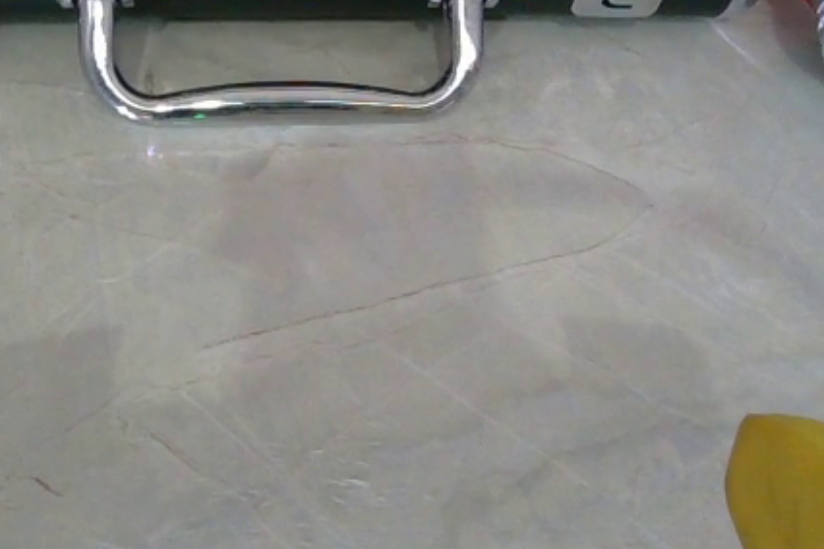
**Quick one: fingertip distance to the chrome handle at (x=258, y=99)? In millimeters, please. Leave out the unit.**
122

